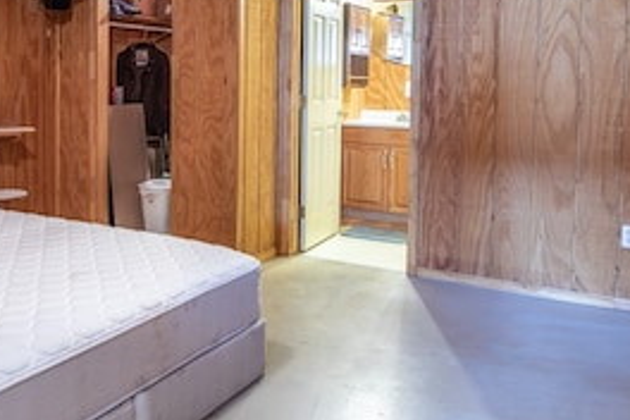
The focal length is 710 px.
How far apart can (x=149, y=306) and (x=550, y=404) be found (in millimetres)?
1645

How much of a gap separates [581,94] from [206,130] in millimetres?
2117

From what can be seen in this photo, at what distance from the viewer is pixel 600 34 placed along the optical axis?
4.18 metres

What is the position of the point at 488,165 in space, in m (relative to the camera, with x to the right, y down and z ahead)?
(0.97, -0.29, 4.52)

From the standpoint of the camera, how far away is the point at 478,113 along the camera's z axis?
176 inches

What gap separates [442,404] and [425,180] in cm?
192

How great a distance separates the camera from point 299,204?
16.6 ft

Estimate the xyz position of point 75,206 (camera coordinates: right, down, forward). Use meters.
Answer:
(-1.72, -0.01, 4.87)

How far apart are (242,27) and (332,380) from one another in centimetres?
219

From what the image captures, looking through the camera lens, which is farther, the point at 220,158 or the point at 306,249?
the point at 306,249

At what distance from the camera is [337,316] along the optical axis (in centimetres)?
388

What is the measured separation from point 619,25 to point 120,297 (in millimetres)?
3177

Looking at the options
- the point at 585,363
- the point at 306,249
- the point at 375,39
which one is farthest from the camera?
the point at 375,39

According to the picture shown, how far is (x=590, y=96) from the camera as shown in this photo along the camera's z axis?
13.9ft

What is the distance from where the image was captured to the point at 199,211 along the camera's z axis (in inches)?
178

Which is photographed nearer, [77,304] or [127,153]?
[77,304]

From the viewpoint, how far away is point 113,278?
2.46 meters

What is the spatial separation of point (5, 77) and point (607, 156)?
3.66m

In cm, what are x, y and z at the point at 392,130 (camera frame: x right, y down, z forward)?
(63, -72, 641)

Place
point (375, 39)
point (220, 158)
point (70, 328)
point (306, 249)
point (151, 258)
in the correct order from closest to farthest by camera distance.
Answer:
point (70, 328), point (151, 258), point (220, 158), point (306, 249), point (375, 39)

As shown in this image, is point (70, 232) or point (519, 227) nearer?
point (70, 232)

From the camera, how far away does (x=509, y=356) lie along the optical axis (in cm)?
352

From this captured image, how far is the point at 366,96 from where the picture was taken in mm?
7051
